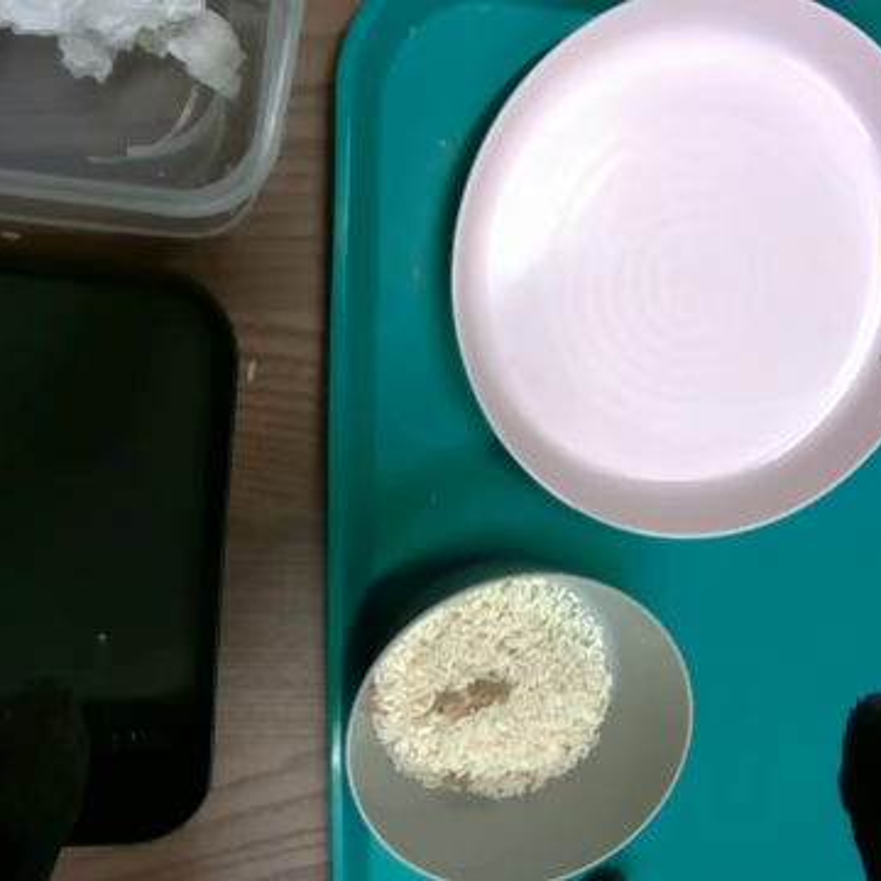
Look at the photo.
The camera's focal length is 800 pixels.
Estimate where the rice is relative to the camera in 3D, returning x, y, z in cm with axes x right, y up, z backward.
[0.8, -9.4, -29.4]
